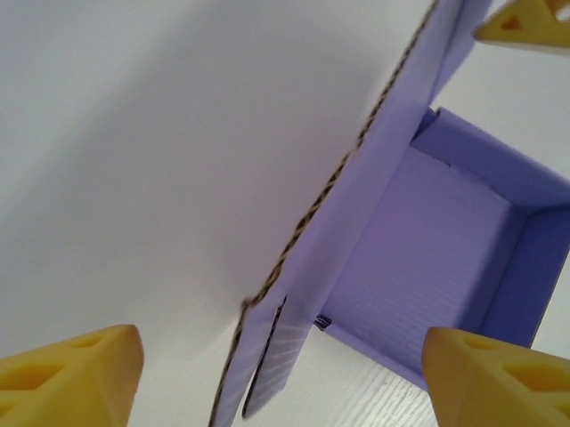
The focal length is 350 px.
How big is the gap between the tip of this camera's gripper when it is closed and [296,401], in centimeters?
14.5

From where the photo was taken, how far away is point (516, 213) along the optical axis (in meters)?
0.26

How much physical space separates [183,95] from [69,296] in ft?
0.50

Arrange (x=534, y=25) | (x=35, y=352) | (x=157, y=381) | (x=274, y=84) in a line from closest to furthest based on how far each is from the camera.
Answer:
(x=35, y=352) < (x=534, y=25) < (x=157, y=381) < (x=274, y=84)

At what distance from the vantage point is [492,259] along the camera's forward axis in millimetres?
246

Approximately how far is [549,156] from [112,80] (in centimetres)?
33.3

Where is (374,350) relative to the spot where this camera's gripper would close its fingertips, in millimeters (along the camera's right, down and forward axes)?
(55, 49, 120)

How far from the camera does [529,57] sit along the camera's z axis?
11.47 inches

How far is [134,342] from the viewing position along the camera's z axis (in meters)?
0.09

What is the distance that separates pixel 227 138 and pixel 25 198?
13.4 centimetres

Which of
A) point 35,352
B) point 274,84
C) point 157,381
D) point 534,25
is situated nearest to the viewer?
point 35,352

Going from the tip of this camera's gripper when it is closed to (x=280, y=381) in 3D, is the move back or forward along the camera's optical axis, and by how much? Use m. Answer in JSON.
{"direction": "forward", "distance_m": 0.118}

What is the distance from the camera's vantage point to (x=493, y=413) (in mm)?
65

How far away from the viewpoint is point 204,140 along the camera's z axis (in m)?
0.24

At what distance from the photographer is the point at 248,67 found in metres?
0.26

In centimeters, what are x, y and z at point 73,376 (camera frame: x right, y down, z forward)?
(-3.9, 3.1, 6.5)

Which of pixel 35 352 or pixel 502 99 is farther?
pixel 502 99

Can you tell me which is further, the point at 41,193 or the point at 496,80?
the point at 496,80

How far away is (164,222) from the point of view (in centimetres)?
22.7

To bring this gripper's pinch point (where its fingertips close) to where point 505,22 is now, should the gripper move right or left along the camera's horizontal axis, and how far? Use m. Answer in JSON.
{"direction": "right", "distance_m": 0.076}

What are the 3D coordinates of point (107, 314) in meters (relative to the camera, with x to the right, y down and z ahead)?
(-0.106, 0.061, 0.211)

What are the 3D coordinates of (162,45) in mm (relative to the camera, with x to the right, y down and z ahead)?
(-87, -122, 253)

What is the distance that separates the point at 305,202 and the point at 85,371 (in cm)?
18.6

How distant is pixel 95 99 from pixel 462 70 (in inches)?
11.04

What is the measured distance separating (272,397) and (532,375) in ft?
0.56

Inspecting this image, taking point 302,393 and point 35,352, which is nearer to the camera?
point 35,352

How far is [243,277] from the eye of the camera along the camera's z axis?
0.23 metres
